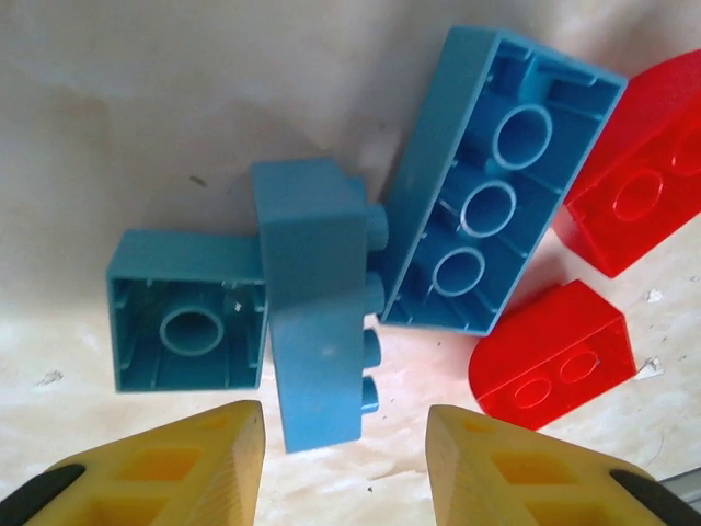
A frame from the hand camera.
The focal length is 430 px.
the blue lego at <515, 114> estimated length: 0.062 m
the blue brick at <320, 227> estimated length: 0.068 m
the blue lego at <515, 114> measured width: 0.036 m
depth reading for the blue lego at <515, 114>: 0.086 m
camera-to-blue brick at <320, 227> distance: 0.076 m
